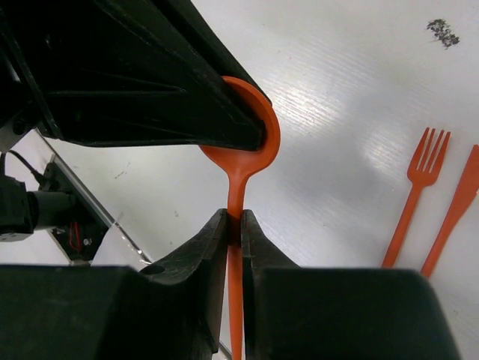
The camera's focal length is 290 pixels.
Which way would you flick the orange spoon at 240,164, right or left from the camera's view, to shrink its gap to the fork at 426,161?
Right
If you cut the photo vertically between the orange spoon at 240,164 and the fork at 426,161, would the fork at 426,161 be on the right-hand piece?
Yes
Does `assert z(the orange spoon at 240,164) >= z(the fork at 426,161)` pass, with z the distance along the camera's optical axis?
No
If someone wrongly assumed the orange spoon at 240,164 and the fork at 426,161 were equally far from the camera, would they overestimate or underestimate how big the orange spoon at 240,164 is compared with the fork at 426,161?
Overestimate
